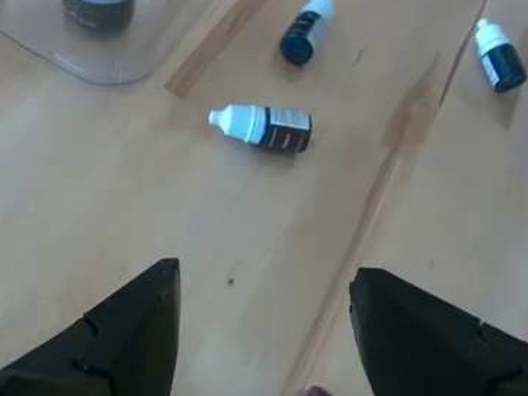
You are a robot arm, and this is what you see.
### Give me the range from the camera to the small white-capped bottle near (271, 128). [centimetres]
22.2 centimeters

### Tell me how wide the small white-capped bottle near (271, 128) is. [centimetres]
1.8 centimeters

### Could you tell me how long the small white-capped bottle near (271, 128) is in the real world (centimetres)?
4.8 centimeters

